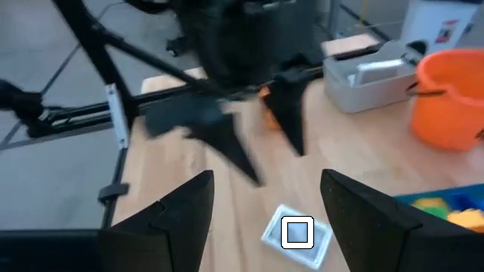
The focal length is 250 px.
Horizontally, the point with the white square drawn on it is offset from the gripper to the right.
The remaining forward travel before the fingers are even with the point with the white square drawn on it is 20.2 cm.
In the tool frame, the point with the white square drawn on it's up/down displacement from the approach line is 21.0 cm down.
